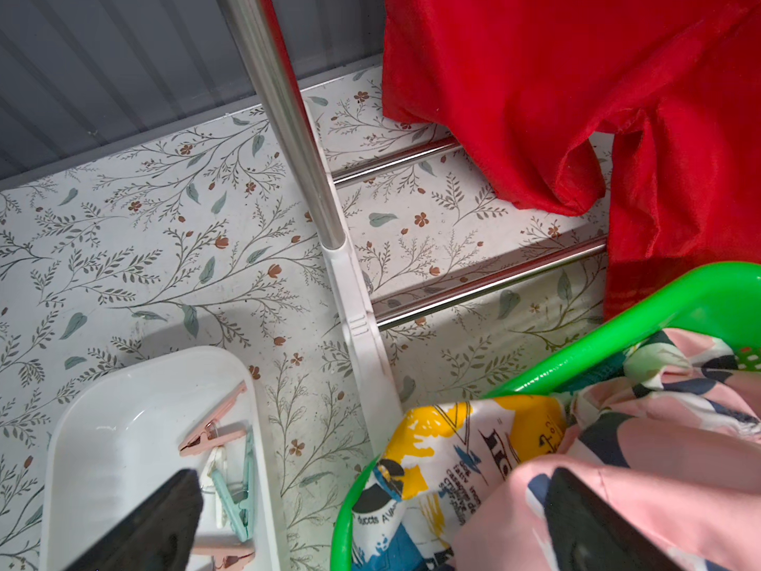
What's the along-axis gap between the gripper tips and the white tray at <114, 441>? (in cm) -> 16.2
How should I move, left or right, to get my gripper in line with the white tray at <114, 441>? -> left
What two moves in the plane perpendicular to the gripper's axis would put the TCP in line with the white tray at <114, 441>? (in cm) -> left by 23.1 / down by 17.1
